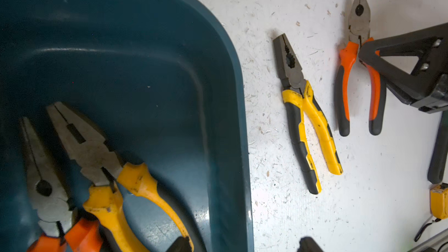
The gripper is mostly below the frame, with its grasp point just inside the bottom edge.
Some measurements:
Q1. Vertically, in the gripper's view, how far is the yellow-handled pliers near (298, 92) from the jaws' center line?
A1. 1.6 inches up

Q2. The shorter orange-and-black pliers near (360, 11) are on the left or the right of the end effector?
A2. right

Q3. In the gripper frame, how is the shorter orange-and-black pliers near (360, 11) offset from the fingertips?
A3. 5.7 inches right, then 4.7 inches up, then 8.3 inches forward

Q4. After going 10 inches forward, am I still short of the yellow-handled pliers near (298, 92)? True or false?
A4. false

